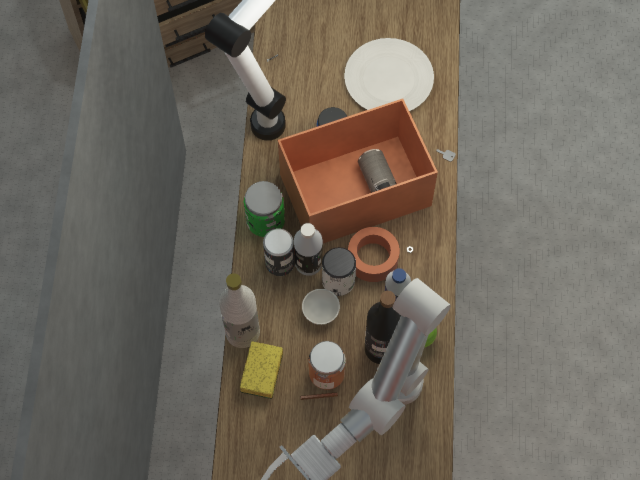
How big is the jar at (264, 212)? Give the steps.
Physical span ≈ 12.1 cm
Edges: (262, 181), (266, 233)
Apparent span = √((266 - 262)² + (233 - 181)²) = 52 px
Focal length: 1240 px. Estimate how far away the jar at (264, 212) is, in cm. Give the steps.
Depth = focal length · physical span / apparent span = 1240 · 12.1 / 52 = 288.5 cm
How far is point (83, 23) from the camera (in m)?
3.71
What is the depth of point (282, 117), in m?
2.92
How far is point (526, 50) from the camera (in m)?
4.11
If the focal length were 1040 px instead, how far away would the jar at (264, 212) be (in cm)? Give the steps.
Depth = focal length · physical span / apparent span = 1040 · 12.1 / 52 = 242.0 cm
